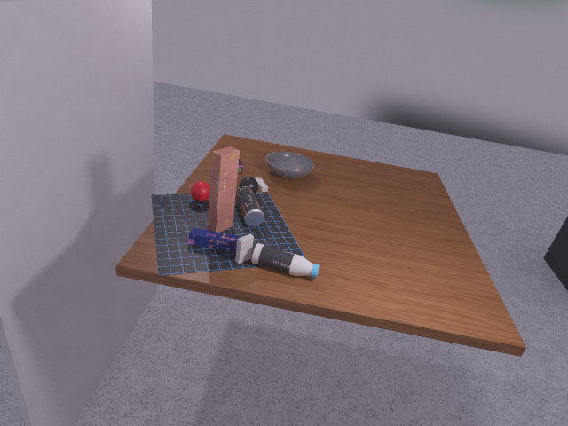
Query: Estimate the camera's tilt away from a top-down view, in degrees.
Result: 60°.
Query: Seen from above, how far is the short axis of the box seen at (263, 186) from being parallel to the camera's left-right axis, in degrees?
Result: 27°.
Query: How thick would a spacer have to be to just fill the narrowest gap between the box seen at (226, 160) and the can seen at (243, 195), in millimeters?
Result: 26 millimeters.
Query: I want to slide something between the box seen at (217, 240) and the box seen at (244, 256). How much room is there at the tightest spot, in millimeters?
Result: 26 millimeters.
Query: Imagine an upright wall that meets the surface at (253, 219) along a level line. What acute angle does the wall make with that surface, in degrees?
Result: 0°.
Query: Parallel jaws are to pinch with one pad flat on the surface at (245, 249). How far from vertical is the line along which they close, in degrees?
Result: 90°.
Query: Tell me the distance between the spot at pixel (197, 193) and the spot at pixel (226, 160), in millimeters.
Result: 214 millimeters.
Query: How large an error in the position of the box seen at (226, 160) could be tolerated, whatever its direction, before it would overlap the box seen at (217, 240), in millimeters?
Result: 27 millimeters.
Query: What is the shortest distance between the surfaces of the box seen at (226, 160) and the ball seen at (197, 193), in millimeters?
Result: 95 millimeters.
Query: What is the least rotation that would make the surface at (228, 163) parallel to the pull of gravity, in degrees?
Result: 0°.
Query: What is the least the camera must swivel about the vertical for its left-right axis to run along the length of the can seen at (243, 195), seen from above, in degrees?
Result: 73°.
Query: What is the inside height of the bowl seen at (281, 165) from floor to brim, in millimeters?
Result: 46 millimeters.
